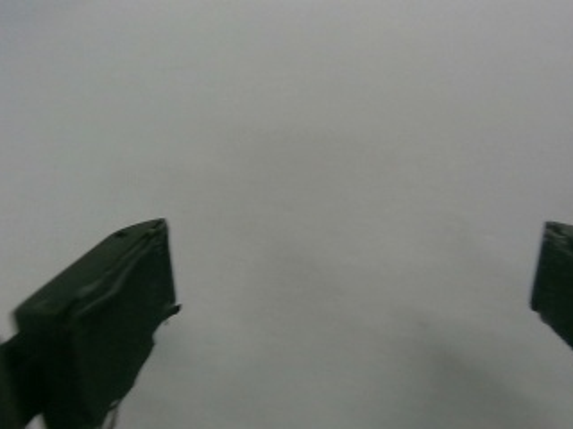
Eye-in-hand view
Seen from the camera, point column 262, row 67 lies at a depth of 19.2cm.
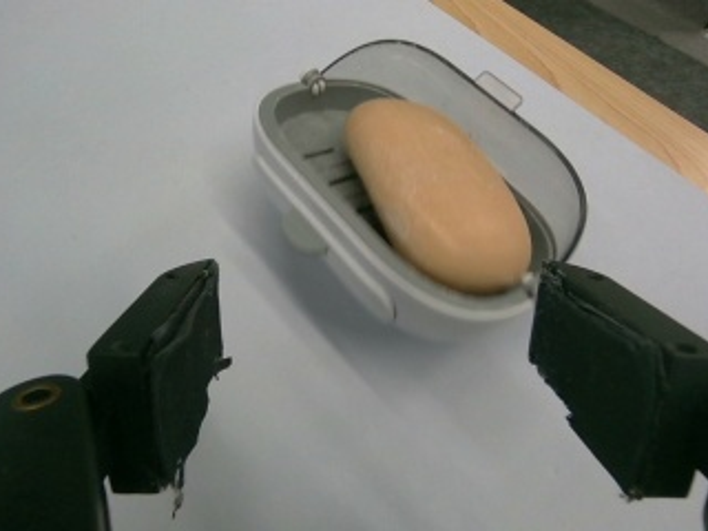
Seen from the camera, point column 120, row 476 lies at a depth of 6.6cm.
